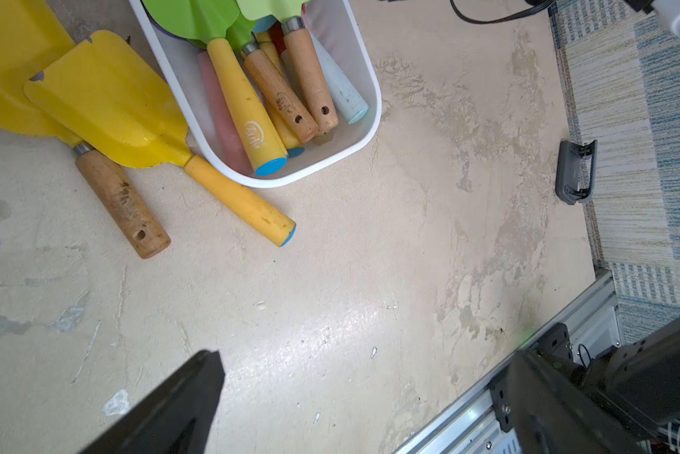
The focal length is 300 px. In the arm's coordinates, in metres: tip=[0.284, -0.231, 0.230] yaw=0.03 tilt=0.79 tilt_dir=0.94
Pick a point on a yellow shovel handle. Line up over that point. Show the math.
Yellow shovel handle: pixel (241, 200)
Going straight down, the gripper lands at: (244, 280)
Gap right in the picture ≈ -0.009 m
Gap up in the picture ≈ 0.065 m
Picture right, in the arm's axes = (cos(yaw), sin(yaw)) = (cos(0.03), sin(0.03)) = (1.000, 0.030)
Picture up, in the arm's axes = (-sin(yaw), cos(yaw)) = (-0.030, 1.000)
Move = gap right * picture right + gap up * picture up = -0.009 * (1.000, 0.030) + 0.065 * (-0.030, 1.000) = (-0.011, 0.065) m
Goal = tip + move = (0.284, -0.231) + (-0.011, 0.065) = (0.273, -0.166) m
Length of the move = sqrt((-0.011)^2 + 0.065^2) = 0.066 m
Lined up before the move (within 0.02 m)? 0.066 >= 0.02, so no
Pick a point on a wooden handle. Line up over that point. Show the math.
Wooden handle: pixel (106, 177)
Going straight down, the gripper lands at: (244, 280)
Gap right in the picture ≈ -0.098 m
Gap up in the picture ≈ 0.076 m
Picture right, in the arm's axes = (cos(yaw), sin(yaw)) = (cos(0.03), sin(0.03)) = (1.000, 0.030)
Picture up, in the arm's axes = (-sin(yaw), cos(yaw)) = (-0.030, 1.000)
Move = gap right * picture right + gap up * picture up = -0.098 * (1.000, 0.030) + 0.076 * (-0.030, 1.000) = (-0.100, 0.073) m
Goal = tip + move = (0.284, -0.231) + (-0.100, 0.073) = (0.184, -0.158) m
Length of the move = sqrt((-0.100)^2 + 0.073^2) = 0.124 m
Lined up before the move (within 0.02 m)? 0.124 >= 0.02, so no
